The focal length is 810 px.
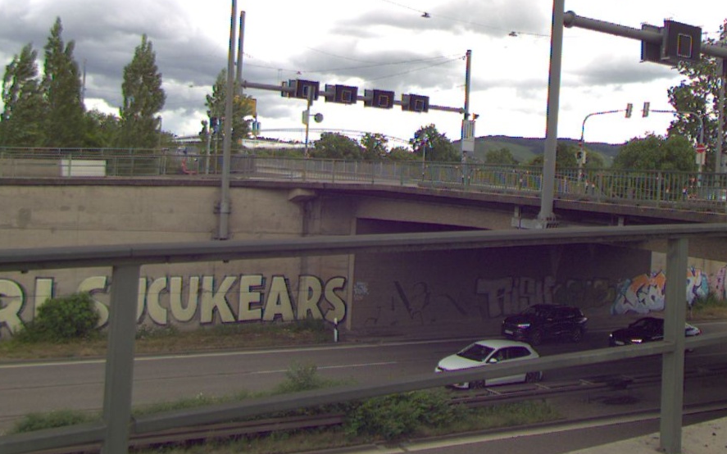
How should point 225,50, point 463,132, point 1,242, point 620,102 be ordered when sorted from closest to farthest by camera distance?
point 1,242
point 225,50
point 620,102
point 463,132

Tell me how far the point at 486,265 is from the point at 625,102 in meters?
21.7

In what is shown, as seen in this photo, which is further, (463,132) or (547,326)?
(463,132)

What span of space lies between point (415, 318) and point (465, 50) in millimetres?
29525

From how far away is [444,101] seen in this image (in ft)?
206

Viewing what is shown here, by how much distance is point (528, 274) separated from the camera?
147 ft

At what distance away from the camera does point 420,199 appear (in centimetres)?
3383

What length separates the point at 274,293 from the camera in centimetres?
3709

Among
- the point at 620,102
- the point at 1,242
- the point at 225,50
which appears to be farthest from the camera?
the point at 620,102

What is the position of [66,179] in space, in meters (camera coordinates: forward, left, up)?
(32.15, 11.84, 1.86)

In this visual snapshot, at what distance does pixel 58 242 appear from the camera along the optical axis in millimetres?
32173

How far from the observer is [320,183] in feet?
123

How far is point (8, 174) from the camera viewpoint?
1218 inches

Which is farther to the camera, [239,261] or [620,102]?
[620,102]

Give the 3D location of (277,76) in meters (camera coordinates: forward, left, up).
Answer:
(54.71, 5.91, 9.93)

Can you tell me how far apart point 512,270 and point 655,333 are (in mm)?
9147

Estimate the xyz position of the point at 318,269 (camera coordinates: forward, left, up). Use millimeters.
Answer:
(38158, 2109, -1856)

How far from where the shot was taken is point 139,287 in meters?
33.9

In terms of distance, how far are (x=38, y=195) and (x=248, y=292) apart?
32.3 feet

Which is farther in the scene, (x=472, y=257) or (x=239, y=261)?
(x=472, y=257)

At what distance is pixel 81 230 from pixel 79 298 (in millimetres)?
2597

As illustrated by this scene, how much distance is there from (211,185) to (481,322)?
49.9 feet

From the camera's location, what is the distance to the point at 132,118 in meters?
43.6
